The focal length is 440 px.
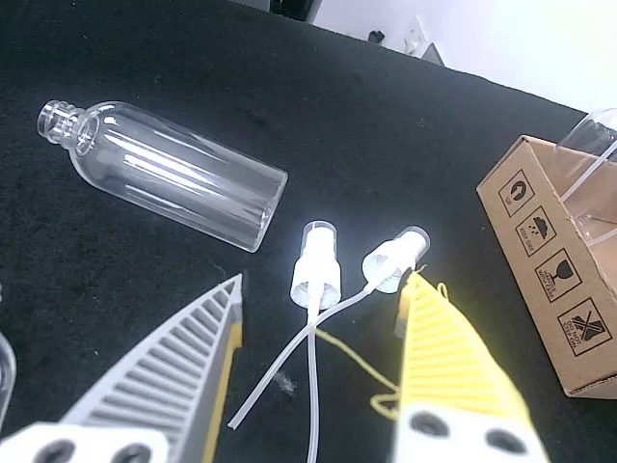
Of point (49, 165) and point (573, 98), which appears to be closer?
point (49, 165)

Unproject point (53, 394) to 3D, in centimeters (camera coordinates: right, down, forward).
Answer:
(-8.9, 6.1, 16.2)

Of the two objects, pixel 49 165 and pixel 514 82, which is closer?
pixel 49 165

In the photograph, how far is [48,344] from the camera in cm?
17.2

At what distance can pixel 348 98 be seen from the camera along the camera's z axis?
35.3 centimetres

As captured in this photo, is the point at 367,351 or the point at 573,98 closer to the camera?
the point at 367,351

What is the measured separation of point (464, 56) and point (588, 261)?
3.866 ft

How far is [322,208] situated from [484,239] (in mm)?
116

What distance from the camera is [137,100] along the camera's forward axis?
274 millimetres

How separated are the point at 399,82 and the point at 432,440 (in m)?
0.37

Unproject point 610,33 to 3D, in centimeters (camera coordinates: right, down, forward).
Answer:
(59.9, -37.0, 83.1)

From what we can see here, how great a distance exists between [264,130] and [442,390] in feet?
0.76

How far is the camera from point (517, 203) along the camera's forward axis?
29.1 centimetres

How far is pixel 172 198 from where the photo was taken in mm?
207

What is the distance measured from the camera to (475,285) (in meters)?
0.27

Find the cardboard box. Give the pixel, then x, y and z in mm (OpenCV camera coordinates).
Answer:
[564, 260], at (149, 19, 245)

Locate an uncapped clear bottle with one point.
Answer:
(168, 174)

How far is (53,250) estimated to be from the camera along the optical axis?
196mm

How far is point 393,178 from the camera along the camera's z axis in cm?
30.6
